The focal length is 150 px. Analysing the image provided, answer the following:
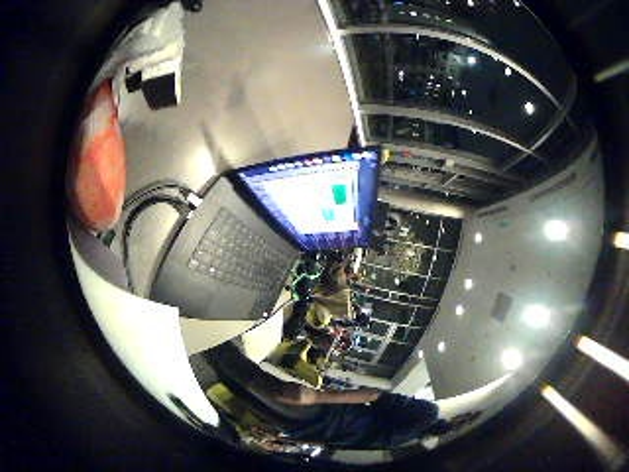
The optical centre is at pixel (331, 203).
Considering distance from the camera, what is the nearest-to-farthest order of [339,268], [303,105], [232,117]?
1. [232,117]
2. [303,105]
3. [339,268]

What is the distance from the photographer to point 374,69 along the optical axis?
2.198 m

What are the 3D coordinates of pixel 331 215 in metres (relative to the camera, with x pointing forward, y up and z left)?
(0.293, -0.038, 0.005)

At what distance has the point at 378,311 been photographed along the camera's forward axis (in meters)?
4.099

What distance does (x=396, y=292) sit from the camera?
4090mm

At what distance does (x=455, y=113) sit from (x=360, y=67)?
60.69 inches

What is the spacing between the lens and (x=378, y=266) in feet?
14.657

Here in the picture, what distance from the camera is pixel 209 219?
0.582 feet

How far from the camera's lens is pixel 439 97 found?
269.3cm

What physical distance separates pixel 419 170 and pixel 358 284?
3913 mm

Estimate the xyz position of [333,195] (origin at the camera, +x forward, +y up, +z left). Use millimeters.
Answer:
(244, 1, 1)

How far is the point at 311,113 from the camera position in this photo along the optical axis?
0.399 meters

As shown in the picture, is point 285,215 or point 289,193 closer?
point 289,193

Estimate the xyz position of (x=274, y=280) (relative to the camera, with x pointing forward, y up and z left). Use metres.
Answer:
(0.353, -0.231, 0.164)

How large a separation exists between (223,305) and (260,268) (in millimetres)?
120

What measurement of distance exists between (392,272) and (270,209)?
5125 mm

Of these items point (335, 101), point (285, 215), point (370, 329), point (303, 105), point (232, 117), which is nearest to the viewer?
point (232, 117)

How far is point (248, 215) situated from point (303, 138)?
0.839ft

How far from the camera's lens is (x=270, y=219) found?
0.304 m

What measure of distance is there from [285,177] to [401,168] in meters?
4.076

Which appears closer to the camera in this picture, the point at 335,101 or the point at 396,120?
the point at 335,101

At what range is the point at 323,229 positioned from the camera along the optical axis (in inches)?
13.45

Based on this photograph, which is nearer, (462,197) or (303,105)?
(303,105)
